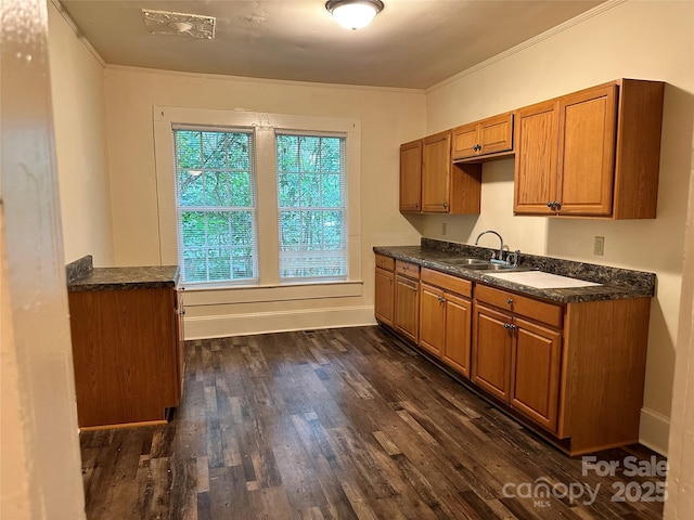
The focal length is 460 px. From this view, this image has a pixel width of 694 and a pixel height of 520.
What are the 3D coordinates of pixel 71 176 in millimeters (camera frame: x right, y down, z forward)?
(-1807, -550, 3002)

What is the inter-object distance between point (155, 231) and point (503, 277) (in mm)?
3203

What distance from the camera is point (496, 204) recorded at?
3.92 metres

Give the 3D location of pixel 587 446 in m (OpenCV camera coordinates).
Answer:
(1.32, 1.03, 2.52)

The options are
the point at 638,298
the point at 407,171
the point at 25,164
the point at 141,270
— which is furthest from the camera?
the point at 407,171

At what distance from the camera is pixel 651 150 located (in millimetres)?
2461

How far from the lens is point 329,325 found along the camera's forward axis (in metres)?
5.04

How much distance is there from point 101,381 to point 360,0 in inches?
108

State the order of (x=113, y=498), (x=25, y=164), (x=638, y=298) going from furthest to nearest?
(x=638, y=298)
(x=113, y=498)
(x=25, y=164)

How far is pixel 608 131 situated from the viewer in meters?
2.44

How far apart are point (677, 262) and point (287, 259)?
136 inches

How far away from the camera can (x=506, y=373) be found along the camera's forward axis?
2.88 m

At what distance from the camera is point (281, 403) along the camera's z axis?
3148mm

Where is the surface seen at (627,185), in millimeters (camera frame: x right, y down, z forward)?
(1493, -396, 2441)

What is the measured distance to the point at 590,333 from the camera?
7.98 ft

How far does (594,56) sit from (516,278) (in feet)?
4.88

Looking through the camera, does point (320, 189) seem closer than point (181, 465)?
No

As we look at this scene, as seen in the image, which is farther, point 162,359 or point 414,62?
point 414,62

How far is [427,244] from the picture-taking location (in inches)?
198

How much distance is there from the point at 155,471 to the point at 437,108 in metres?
4.13

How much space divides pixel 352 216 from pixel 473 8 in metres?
2.51

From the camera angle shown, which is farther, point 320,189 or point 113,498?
point 320,189

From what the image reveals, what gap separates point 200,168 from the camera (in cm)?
457
